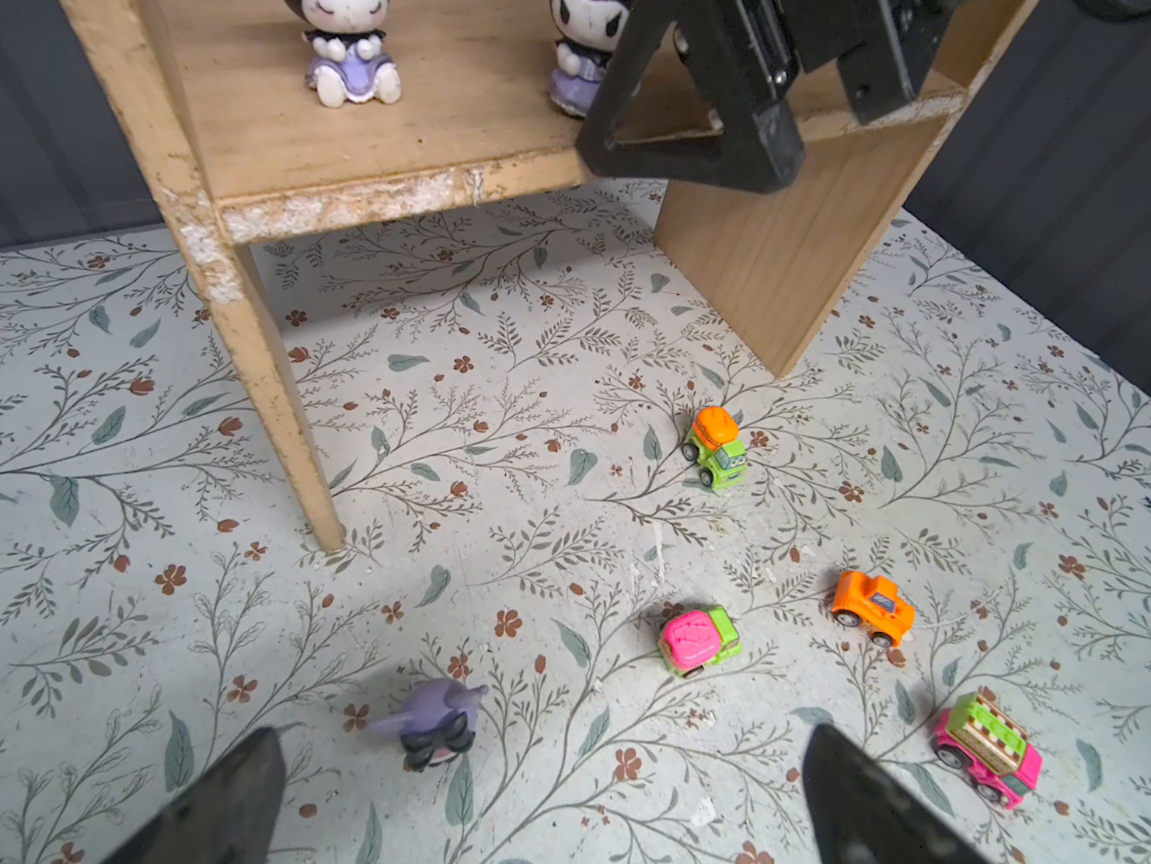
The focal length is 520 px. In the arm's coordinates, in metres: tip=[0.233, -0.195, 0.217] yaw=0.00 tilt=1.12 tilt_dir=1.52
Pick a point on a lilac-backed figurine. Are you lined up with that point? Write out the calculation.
Lilac-backed figurine: pixel (435, 723)
Where the gripper would land, going straight down: (496, 836)
Error right in the picture ≈ -0.030 m
Error up in the picture ≈ 0.037 m
Picture right, in the arm's axes = (cos(yaw), sin(yaw)) = (cos(0.00), sin(0.00)) = (1.000, 0.000)
Picture up, in the arm's axes = (-sin(yaw), cos(yaw)) = (0.000, 1.000)
Move = error right * picture right + error up * picture up = -0.030 * (1.000, 0.000) + 0.037 * (0.000, 1.000) = (-0.030, 0.037) m
Goal = tip + move = (0.233, -0.195) + (-0.030, 0.037) = (0.203, -0.158) m
Distance to move = sqrt((-0.030)^2 + 0.037^2) = 0.048 m
Lined up (within 0.02 m)? 0.048 >= 0.02, so no
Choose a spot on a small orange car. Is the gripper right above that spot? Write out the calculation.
Small orange car: pixel (870, 606)
Where the gripper would land, going straight down: (496, 836)
Error right in the picture ≈ 0.226 m
Error up in the picture ≈ 0.106 m
Picture right, in the arm's axes = (cos(yaw), sin(yaw)) = (cos(0.00), sin(0.00)) = (1.000, 0.000)
Picture up, in the arm's axes = (-sin(yaw), cos(yaw)) = (0.000, 1.000)
Move = error right * picture right + error up * picture up = 0.226 * (1.000, 0.000) + 0.106 * (0.000, 1.000) = (0.226, 0.106) m
Goal = tip + move = (0.233, -0.195) + (0.226, 0.106) = (0.459, -0.089) m
Distance to move = sqrt(0.226^2 + 0.106^2) = 0.250 m
Lined up (within 0.02 m)? 0.250 >= 0.02, so no
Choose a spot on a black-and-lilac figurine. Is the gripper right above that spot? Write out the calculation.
Black-and-lilac figurine: pixel (585, 23)
Where the gripper would land, going straight down: (496, 836)
Error right in the picture ≈ 0.014 m
Error up in the picture ≈ 0.206 m
Picture right, in the arm's axes = (cos(yaw), sin(yaw)) = (cos(0.00), sin(0.00)) = (1.000, 0.000)
Picture up, in the arm's axes = (-sin(yaw), cos(yaw)) = (0.000, 1.000)
Move = error right * picture right + error up * picture up = 0.014 * (1.000, 0.000) + 0.206 * (0.000, 1.000) = (0.014, 0.206) m
Goal = tip + move = (0.233, -0.195) + (0.014, 0.206) = (0.247, 0.011) m
Distance to move = sqrt(0.014^2 + 0.206^2) = 0.206 m
Lined up (within 0.02 m)? 0.206 >= 0.02, so no
